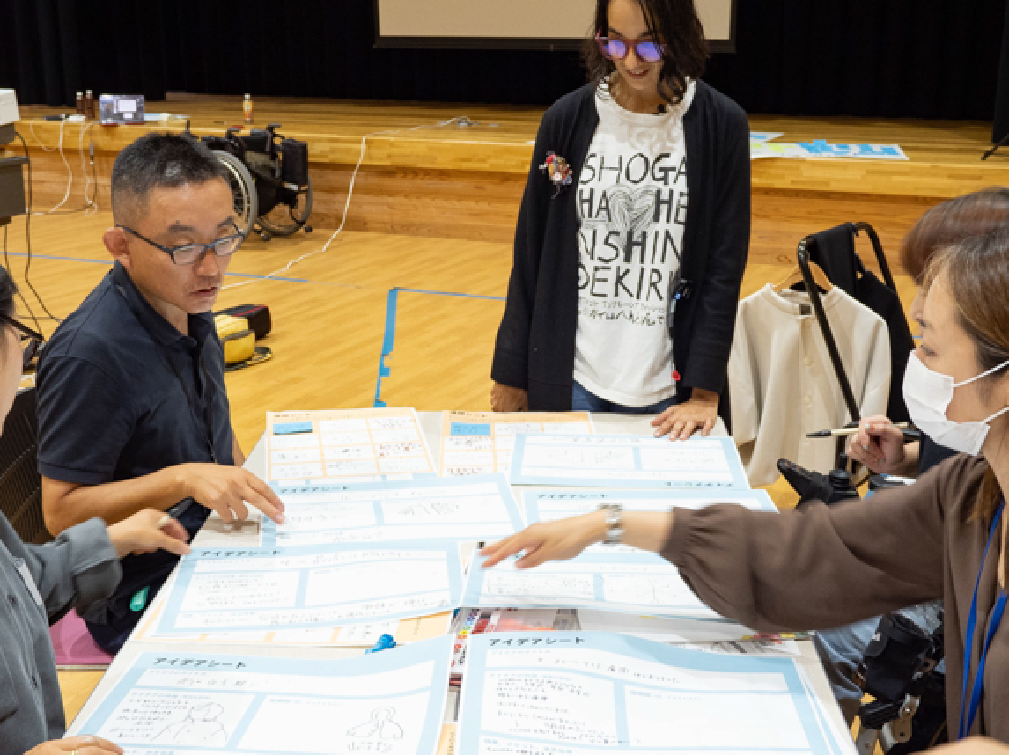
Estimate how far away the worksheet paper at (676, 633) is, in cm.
154.2
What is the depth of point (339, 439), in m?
2.205
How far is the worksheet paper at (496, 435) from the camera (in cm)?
228.1
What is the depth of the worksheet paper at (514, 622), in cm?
154.9
